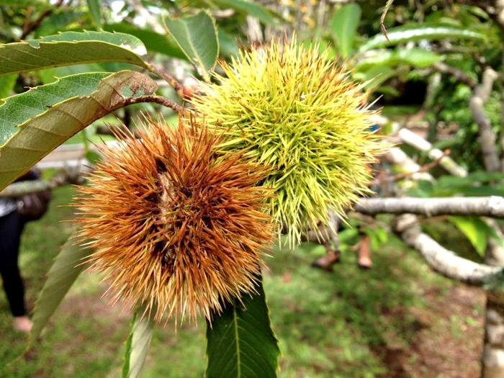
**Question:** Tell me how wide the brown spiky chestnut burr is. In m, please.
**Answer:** 0.070

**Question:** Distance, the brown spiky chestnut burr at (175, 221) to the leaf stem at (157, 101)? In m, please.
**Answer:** 0.046

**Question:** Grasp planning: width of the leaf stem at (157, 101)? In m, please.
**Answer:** 0.003

